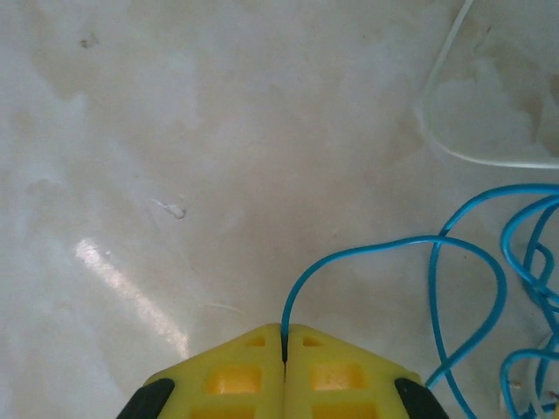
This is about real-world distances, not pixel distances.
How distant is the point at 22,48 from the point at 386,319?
0.446 feet

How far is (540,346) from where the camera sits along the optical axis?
0.337 ft

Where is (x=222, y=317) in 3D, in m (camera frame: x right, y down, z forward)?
(-0.017, 0.031, 0.103)

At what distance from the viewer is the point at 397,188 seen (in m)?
0.102

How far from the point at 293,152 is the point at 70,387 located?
9.7 centimetres

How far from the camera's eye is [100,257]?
0.102 metres

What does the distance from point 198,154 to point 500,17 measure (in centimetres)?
9.9

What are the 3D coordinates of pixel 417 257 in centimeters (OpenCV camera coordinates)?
(4.1, 1.3, 10.2)

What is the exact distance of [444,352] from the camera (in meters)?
0.103

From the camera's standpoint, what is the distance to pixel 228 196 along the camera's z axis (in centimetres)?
10.2

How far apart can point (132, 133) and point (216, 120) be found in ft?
0.083

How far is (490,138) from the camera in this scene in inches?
4.01

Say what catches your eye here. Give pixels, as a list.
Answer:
- whitish cable [470, 159]
- blue cable [376, 248]

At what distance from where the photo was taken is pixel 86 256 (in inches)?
4.03

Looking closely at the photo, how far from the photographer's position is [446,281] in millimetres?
102
